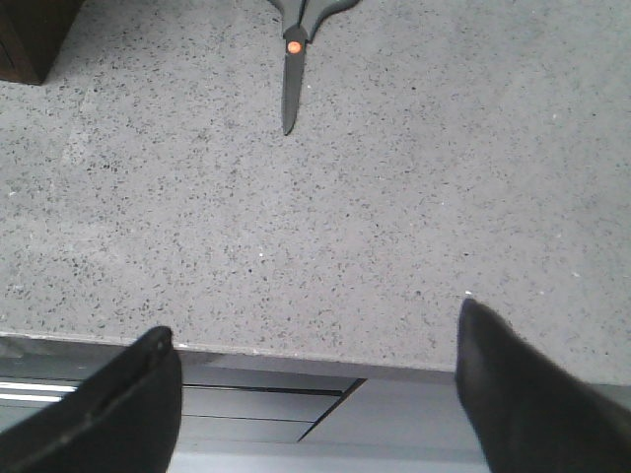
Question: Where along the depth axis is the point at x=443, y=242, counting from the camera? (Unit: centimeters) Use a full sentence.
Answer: Measured from the camera, the point at x=443, y=242 is 31.7cm away.

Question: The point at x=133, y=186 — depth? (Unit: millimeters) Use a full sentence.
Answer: The camera sees the point at x=133, y=186 at a depth of 308mm.

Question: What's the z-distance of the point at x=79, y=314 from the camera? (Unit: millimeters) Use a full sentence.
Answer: The range from the camera to the point at x=79, y=314 is 267mm.

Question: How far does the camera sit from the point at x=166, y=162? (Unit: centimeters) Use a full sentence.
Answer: The z-distance from the camera to the point at x=166, y=162 is 31.9cm.

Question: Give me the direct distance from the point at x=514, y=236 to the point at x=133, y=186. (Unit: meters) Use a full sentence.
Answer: A string stretched from the point at x=514, y=236 to the point at x=133, y=186 would measure 0.250m.

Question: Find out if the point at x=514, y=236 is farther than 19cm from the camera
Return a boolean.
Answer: True

